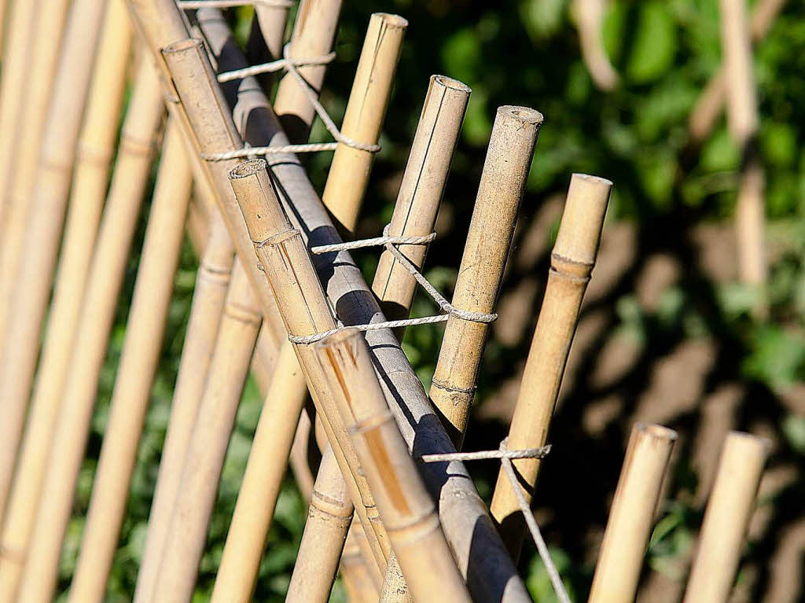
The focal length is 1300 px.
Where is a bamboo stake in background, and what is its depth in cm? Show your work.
Location: (551, 344)
Opposite edges: (512, 557), (593, 177)
Span in the image = sqrt((593 - 512)^2 + (557 - 177)^2) = 389 px
Physical span: about 18.0 cm
Depth = focal length * physical span / span in the image = 1300 * 18.0 / 389 = 60.2 cm
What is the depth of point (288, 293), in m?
0.584
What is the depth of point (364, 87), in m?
0.690
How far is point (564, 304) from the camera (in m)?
0.598
